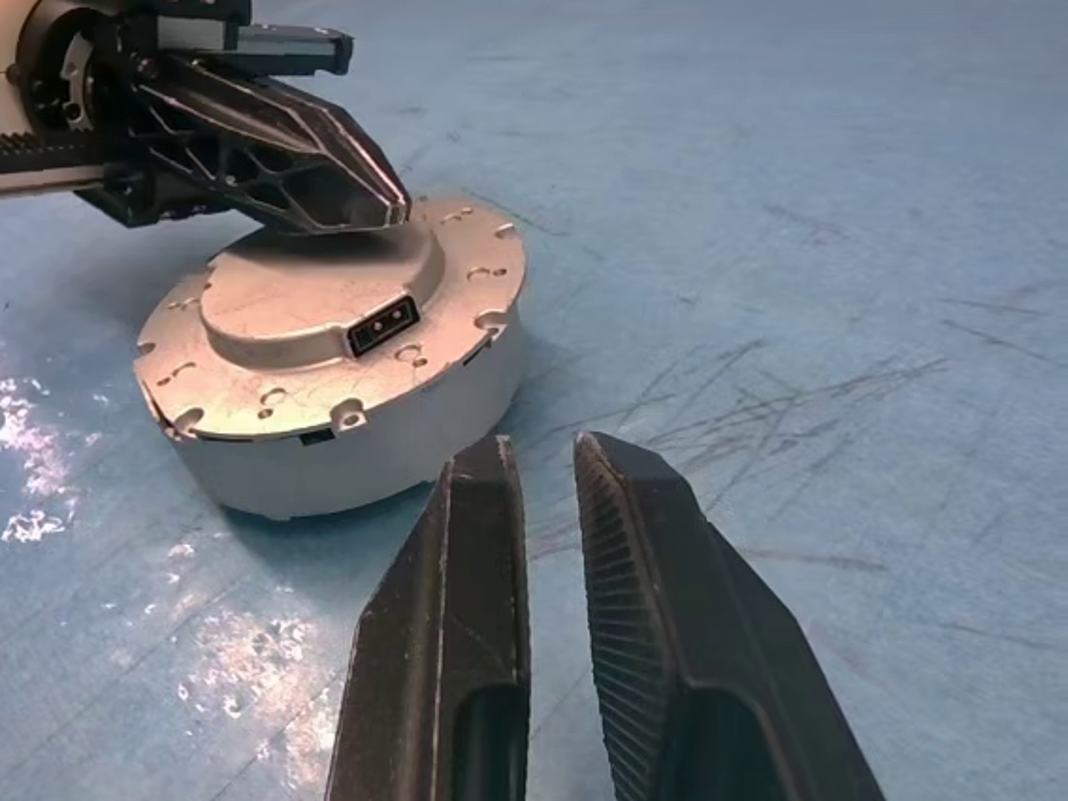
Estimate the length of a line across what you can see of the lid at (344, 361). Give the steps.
Real size ~ 8.5 cm
Opposite edges: (147, 402), (519, 325)
Apparent size = sqrt((519 - 147)**2 + (402 - 325)**2) = 380 px
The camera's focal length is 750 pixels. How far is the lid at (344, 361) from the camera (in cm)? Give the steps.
Distance = focal length * real size / apparent size = 750 * 8.5 / 380 = 16.8 cm
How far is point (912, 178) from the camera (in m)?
0.230
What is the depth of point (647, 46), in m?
0.352
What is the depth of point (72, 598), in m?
0.171
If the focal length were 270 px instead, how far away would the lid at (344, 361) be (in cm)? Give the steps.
Distance = focal length * real size / apparent size = 270 * 8.5 / 380 = 6.0 cm
